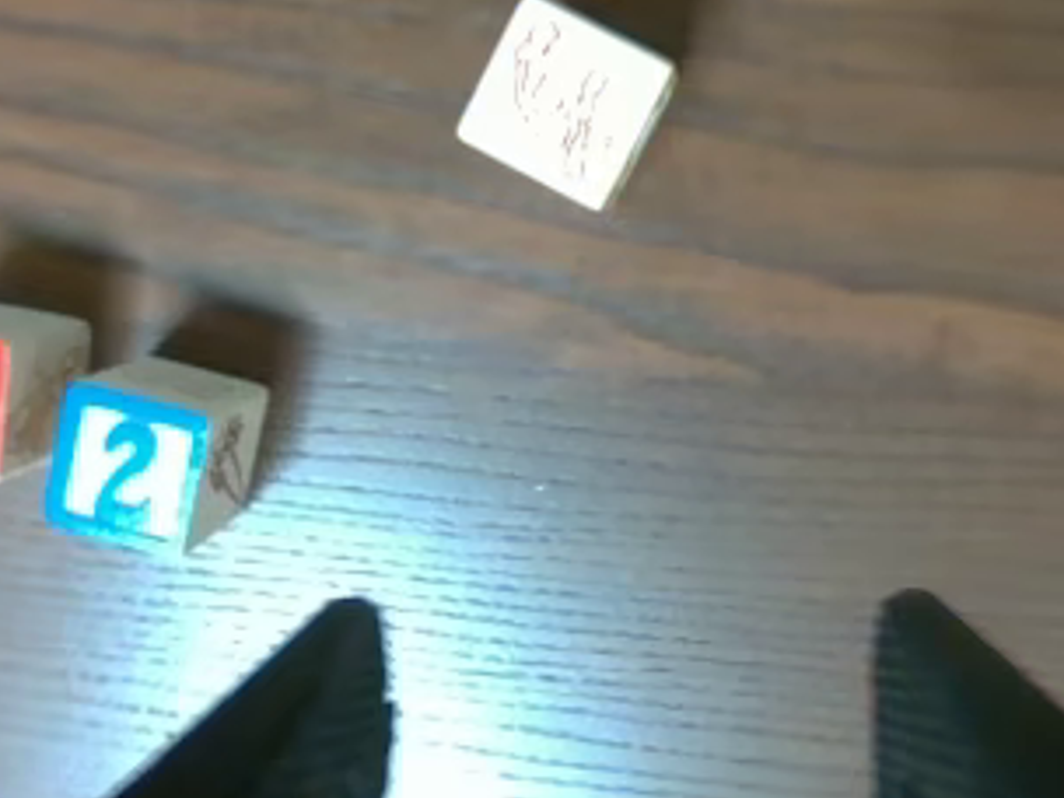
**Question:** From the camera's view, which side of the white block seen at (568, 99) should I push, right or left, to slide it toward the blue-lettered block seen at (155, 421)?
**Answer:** right

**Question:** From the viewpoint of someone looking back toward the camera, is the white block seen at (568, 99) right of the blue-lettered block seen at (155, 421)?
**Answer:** no

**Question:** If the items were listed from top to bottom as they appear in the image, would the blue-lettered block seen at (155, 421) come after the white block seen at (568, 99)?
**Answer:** yes

